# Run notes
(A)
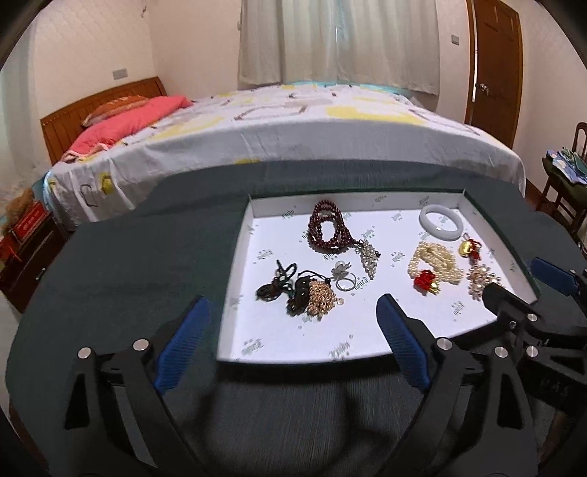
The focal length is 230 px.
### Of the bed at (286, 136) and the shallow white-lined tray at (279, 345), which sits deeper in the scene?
the bed

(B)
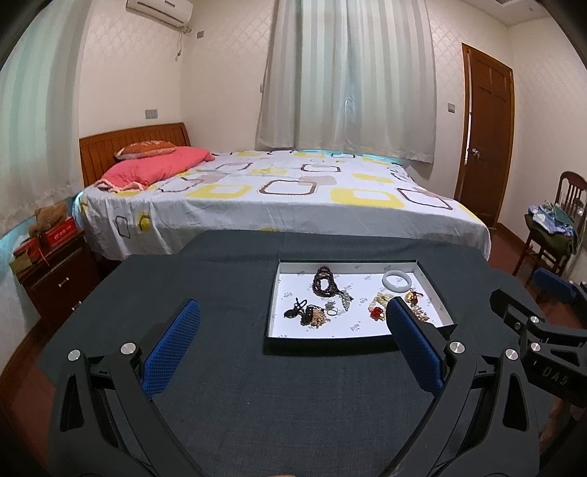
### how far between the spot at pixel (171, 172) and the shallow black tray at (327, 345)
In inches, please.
52.5 inches

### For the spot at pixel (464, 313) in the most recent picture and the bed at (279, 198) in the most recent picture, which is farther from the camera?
the bed at (279, 198) in the most recent picture

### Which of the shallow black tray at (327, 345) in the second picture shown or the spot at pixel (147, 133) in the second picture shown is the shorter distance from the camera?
the shallow black tray at (327, 345) in the second picture shown

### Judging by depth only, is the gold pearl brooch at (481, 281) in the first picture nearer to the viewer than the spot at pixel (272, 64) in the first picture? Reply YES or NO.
YES

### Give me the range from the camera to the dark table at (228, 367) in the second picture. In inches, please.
11.2 inches

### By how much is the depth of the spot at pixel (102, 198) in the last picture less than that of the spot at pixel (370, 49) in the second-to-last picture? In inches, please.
14.8 inches

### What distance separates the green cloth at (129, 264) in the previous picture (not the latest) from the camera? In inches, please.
10.0 inches

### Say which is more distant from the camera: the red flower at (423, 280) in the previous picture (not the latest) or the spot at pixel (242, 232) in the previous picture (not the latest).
the spot at pixel (242, 232) in the previous picture (not the latest)

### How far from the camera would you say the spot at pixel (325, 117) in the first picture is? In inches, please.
18.9 inches

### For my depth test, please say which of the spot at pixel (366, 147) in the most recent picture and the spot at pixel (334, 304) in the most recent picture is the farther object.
the spot at pixel (366, 147) in the most recent picture

